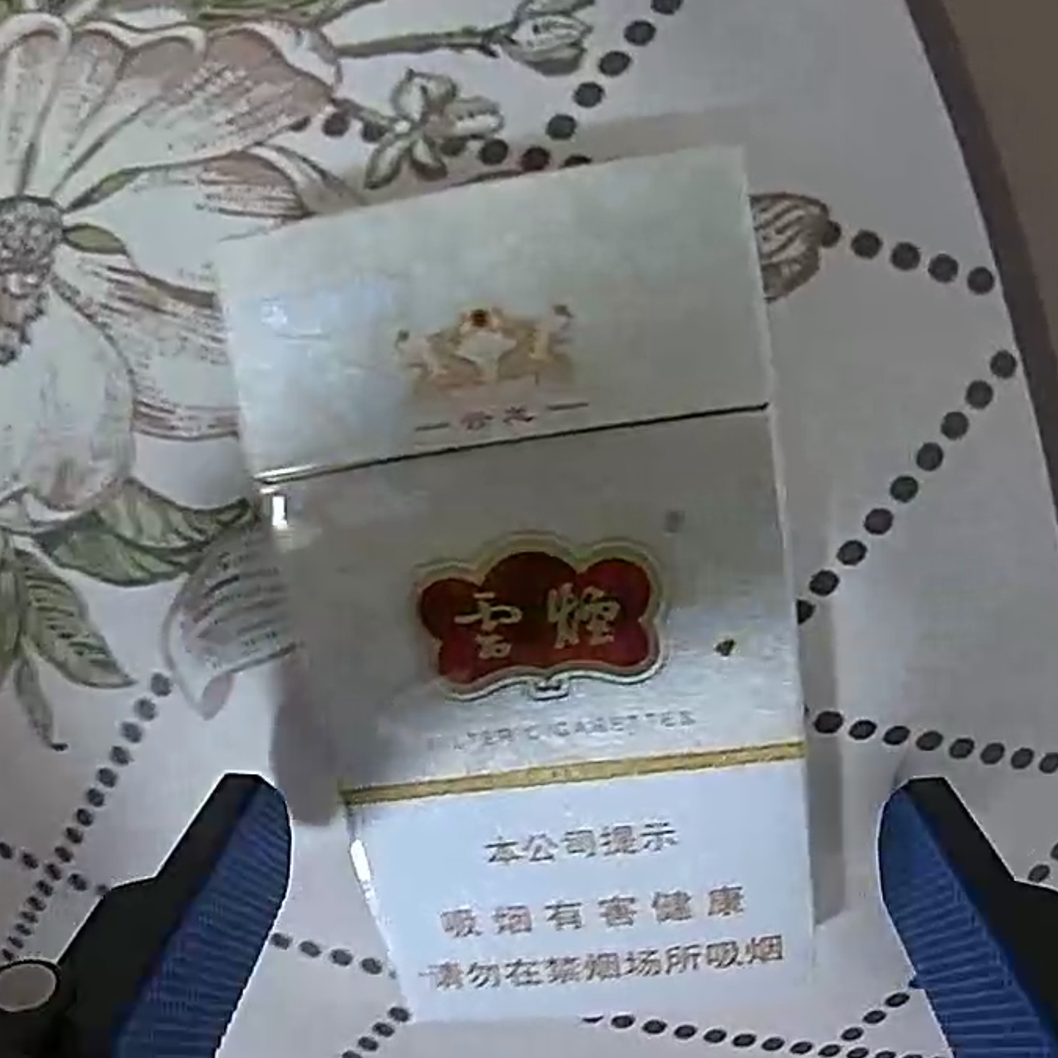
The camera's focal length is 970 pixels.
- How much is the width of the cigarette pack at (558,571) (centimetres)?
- 7.8 centimetres
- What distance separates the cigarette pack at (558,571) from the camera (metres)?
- 0.147 metres
